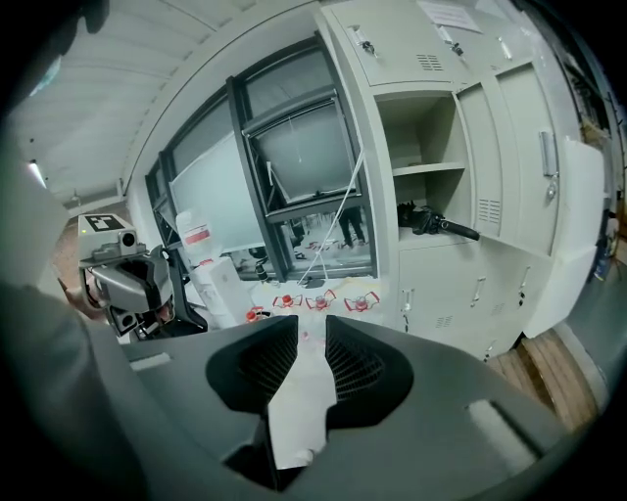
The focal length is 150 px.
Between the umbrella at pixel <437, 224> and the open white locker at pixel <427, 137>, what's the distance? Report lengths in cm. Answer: 44.6
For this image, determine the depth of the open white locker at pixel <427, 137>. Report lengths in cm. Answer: 46.3
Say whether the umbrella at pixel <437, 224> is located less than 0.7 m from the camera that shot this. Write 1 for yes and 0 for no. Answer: 1
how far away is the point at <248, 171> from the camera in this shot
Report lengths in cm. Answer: 114.4
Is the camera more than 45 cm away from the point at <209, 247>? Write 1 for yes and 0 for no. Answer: 1
